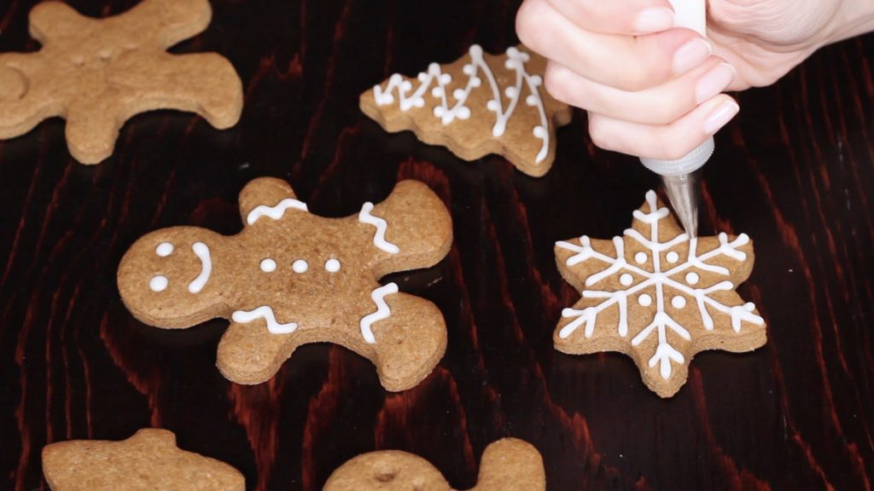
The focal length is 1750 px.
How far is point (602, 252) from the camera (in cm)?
60.7
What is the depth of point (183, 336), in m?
0.60
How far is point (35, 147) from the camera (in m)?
0.65
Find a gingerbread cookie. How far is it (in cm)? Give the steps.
Position in the image: (299, 280)
Edge pixels: (118, 280), (435, 262)
Apparent size = √((435 − 118)² + (280 − 262)²) = 318 px
True size ≈ 10.8 cm
Distance from the camera = focal length × true size ÷ apparent size = 1750 × 10.8 ÷ 318 = 59.4 cm
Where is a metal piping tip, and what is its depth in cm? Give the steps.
Position in the image: (684, 199)
Edge pixels: (680, 175), (693, 238)
Apparent size = √((693 − 680)² + (238 − 175)²) = 64 px
True size ≈ 2.2 cm
Distance from the camera = focal length × true size ÷ apparent size = 1750 × 2.2 ÷ 64 = 60.2 cm
